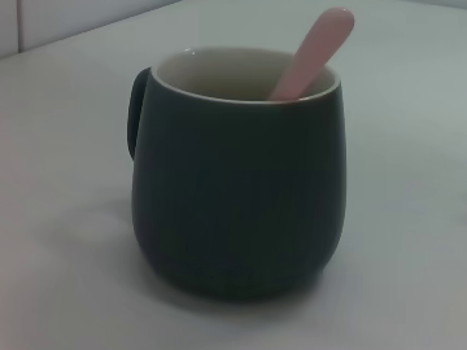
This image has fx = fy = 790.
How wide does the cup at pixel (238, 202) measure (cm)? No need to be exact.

9 centimeters.

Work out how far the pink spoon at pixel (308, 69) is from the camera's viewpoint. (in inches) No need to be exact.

13 inches.

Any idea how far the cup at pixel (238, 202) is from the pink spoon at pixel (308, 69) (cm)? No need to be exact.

6 centimeters.

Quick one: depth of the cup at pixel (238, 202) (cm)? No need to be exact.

30 centimeters.

